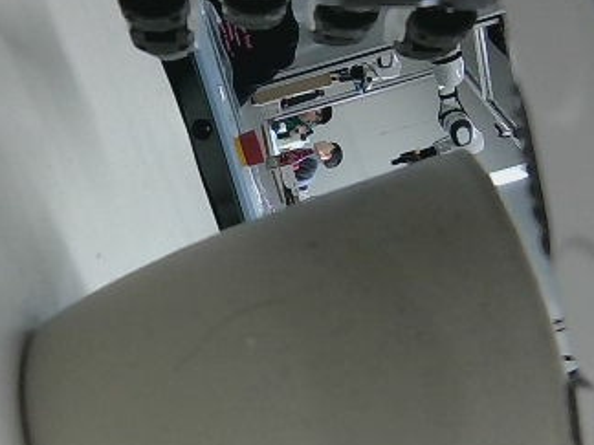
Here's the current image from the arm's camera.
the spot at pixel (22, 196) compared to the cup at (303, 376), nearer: The cup at (303, 376).
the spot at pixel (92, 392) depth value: 17.2 cm.
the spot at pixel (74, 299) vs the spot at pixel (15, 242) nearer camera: The spot at pixel (15, 242).
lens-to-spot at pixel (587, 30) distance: 7.5 cm.
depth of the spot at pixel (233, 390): 16.3 cm.
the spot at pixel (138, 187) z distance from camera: 35.5 cm.
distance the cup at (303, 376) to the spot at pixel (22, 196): 9.6 cm.
